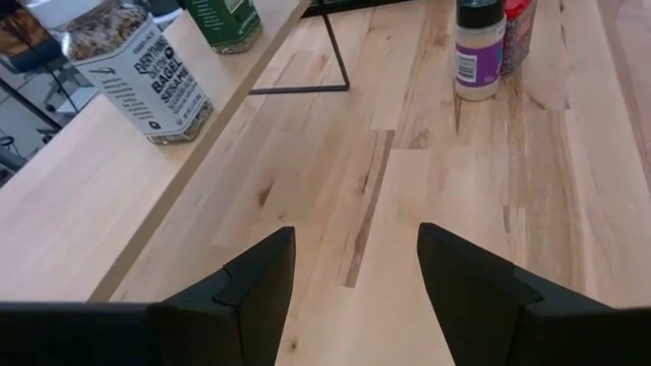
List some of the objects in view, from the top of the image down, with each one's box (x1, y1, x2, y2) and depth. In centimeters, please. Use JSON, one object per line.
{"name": "spice bottle with purple label", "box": [455, 0, 506, 101], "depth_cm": 31.6}
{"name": "green label spice jar", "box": [185, 0, 262, 54], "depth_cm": 29.2}
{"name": "red spice jar", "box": [501, 0, 537, 76], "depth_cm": 33.7}
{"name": "clear plastic seasoning jar", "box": [26, 0, 213, 144], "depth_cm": 18.6}
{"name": "black metal wire stand", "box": [249, 13, 350, 96], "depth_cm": 47.0}

